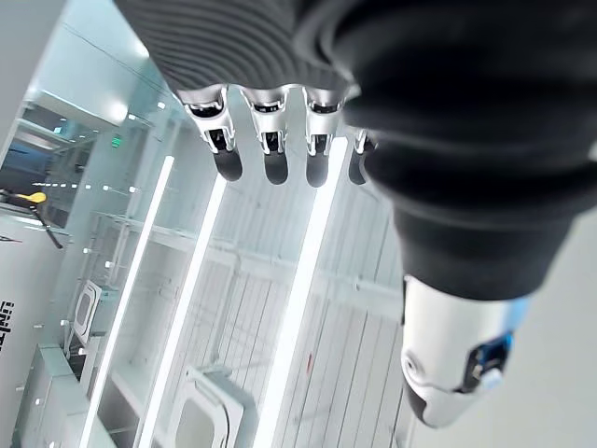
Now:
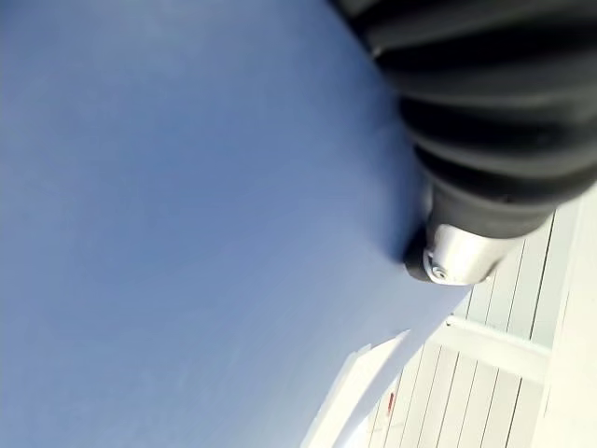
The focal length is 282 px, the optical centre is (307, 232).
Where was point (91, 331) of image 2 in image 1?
out of view
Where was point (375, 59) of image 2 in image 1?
out of view
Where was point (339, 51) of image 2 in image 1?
out of view
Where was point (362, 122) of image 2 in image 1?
out of view
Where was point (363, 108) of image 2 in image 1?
out of view
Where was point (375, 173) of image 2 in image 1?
out of view
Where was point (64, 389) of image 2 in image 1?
out of view
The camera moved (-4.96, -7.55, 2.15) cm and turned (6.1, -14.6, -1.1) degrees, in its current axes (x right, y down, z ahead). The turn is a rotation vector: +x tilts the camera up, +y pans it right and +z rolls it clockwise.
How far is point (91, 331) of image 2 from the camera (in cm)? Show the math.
Same point in image 1: out of view, so can't triangulate
Depth by eye ≈ 4.9 cm
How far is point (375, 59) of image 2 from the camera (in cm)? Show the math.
Same point in image 1: out of view, so can't triangulate
Depth by eye ≈ 5.8 cm
